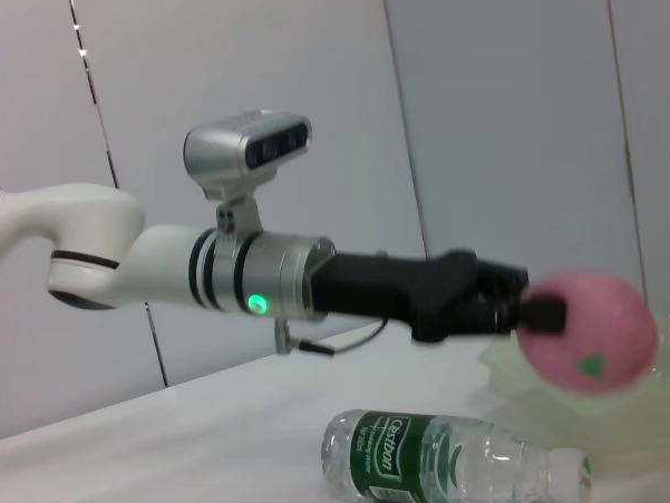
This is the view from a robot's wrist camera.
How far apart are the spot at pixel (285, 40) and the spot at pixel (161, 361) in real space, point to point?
451 mm

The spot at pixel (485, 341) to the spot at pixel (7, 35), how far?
652 mm

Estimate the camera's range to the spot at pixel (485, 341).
794 mm

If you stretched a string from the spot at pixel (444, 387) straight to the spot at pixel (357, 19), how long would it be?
532 mm

